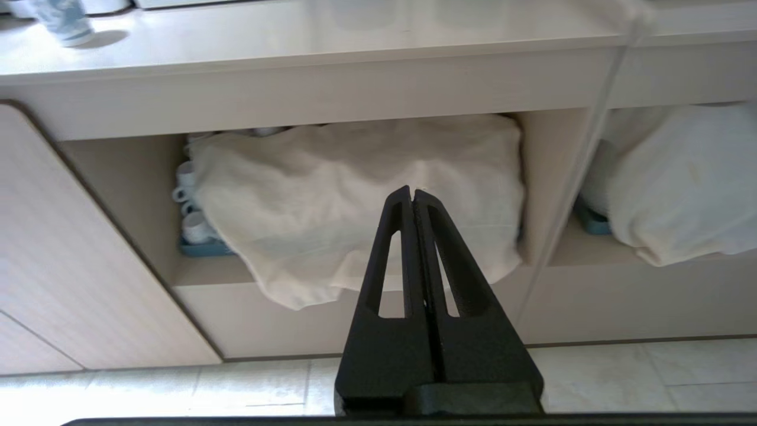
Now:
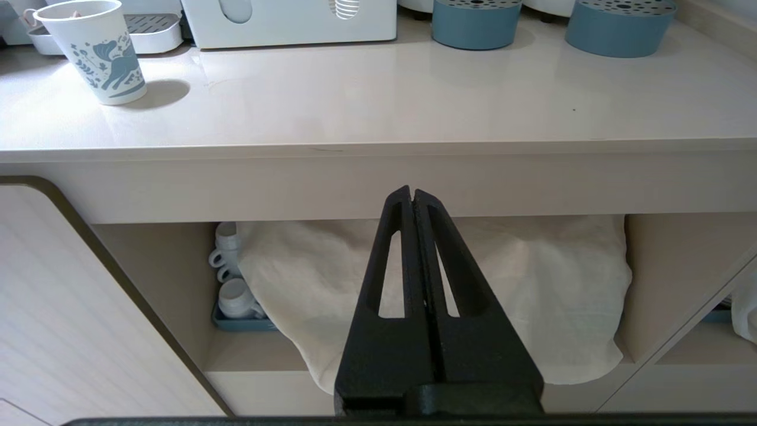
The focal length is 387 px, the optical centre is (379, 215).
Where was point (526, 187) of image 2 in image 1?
[375, 91]
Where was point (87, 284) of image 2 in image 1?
[63, 195]
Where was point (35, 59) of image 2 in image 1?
[11, 22]
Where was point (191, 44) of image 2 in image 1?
[136, 6]
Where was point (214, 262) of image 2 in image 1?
[177, 198]
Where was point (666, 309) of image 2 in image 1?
[544, 213]
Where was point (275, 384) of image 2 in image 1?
[233, 299]
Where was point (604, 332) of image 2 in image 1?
[504, 241]
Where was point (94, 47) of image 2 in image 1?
[50, 0]
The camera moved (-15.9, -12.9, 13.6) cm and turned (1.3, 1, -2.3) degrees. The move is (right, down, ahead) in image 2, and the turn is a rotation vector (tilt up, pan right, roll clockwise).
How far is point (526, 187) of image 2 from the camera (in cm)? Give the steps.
Match in image 1: (375, 91)
Lens distortion: small
Without the rotation = (375, 91) rotated by (-1.3, -1, 2.3) degrees = (373, 100)
Disparity in x = 373 - 526 = -153 px
Pixels from centre = 373 - 379 = -6 px
Depth = (focal length * move right - pixels from centre * move ahead) / disparity = (387 * (-15.9) - (-6) * 13.6) / (-153) = (-6153.3 - (-81.6)) / (-153) = -6071.7 / (-153) = 39.7 cm
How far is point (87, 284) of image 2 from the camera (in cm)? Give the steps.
Match in image 1: (63, 195)
Lens distortion: small
Without the rotation = (63, 195) rotated by (-1.3, -1, 2.3) degrees = (53, 191)
Disparity in y = 191 - 284 = -93 px
Pixels from centre = 191 - 215 = -24 px
Depth = (focal length * move down - pixels from centre * move ahead) / disparity = (387 * (-12.9) - (-24) * 13.6) / (-93) = (-4992.3 - (-326.4)) / (-93) = -4665.9 / (-93) = 50.2 cm
